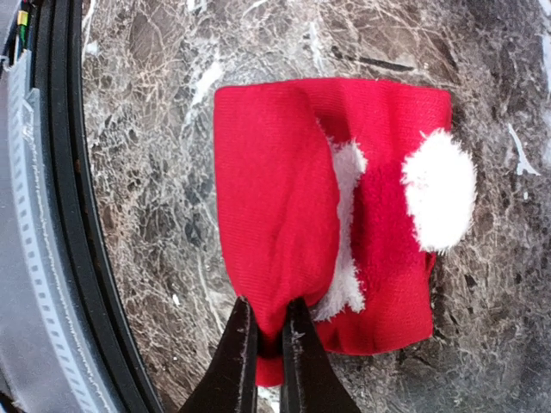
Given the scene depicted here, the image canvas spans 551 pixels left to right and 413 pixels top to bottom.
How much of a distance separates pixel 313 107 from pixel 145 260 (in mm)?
97

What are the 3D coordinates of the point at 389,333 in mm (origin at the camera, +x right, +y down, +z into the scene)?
(36, 37, 75)

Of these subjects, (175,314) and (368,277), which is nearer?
(368,277)

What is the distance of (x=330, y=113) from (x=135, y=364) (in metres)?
0.161

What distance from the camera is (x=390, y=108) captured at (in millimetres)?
70

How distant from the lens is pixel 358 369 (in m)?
0.091

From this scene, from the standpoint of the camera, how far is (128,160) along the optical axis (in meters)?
0.124

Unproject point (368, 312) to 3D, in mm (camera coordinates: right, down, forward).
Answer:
(30, 31, 80)

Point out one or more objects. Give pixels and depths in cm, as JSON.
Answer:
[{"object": "red sock", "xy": [268, 198], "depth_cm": 7.1}]

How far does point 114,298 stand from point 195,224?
75 millimetres

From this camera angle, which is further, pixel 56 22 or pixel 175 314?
pixel 56 22

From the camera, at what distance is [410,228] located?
0.069 meters

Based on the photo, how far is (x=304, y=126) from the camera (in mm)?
71

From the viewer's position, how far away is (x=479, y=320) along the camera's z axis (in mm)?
73

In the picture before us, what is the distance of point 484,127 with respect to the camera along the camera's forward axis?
6.8cm

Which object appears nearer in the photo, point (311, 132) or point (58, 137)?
point (311, 132)

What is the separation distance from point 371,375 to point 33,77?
0.941ft

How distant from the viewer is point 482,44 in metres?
0.064
